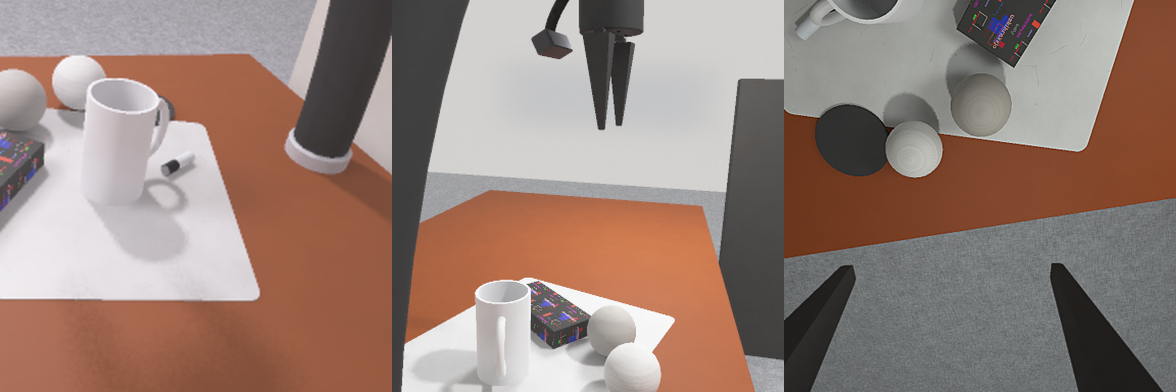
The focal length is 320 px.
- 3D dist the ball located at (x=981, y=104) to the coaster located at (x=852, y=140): 18.9 centimetres
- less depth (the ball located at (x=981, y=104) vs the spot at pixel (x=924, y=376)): the ball located at (x=981, y=104)
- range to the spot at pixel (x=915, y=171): 37.5 centimetres
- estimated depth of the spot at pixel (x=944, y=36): 36.8 centimetres
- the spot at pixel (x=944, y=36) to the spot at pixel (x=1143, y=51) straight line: 23.4 centimetres
